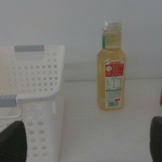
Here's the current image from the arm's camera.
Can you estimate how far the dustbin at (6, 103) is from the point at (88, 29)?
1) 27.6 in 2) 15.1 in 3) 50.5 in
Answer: 2
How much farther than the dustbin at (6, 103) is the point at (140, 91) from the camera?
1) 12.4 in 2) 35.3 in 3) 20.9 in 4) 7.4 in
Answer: 1
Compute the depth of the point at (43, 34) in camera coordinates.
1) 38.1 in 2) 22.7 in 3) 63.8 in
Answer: 2
